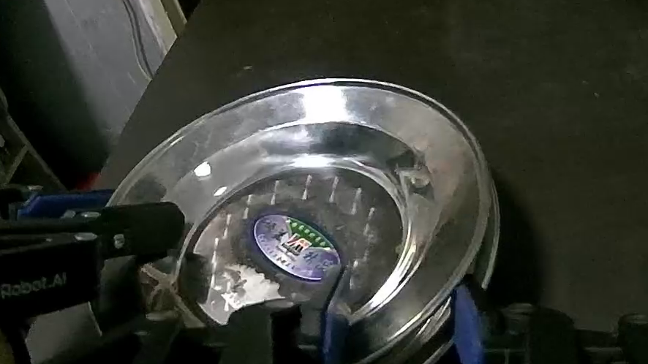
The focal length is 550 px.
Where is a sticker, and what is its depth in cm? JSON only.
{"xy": [297, 247], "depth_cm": 19.8}
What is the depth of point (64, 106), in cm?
113.3
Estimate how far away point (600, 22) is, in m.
0.339
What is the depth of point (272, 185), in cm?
22.4
